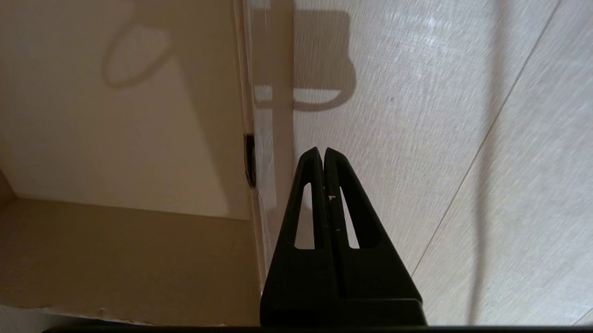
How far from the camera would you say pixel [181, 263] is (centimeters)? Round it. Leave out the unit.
27
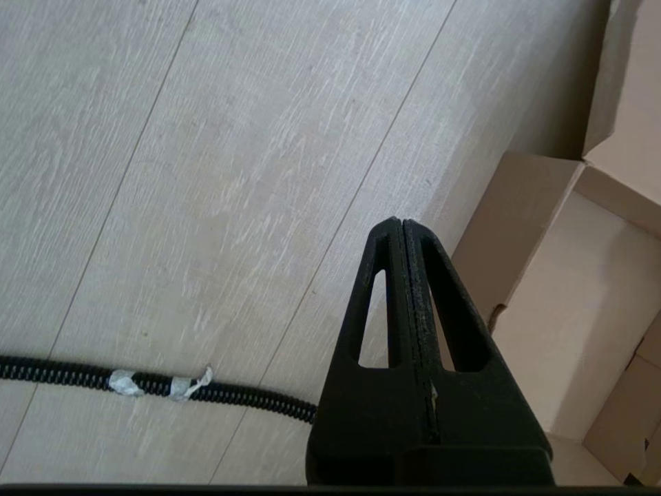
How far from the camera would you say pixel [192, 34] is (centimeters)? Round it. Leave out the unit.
41
